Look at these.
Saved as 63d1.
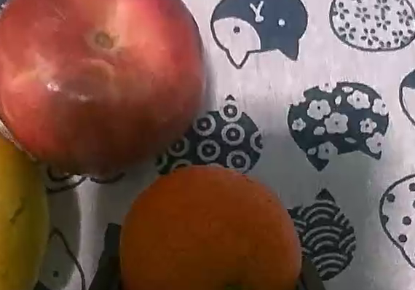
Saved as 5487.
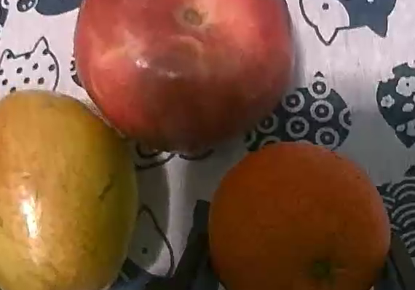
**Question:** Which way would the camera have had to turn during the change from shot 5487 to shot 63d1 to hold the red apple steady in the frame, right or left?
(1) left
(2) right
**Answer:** 1

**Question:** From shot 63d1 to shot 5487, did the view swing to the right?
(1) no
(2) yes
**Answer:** 1

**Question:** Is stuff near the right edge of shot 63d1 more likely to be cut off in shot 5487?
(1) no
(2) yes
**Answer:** 2

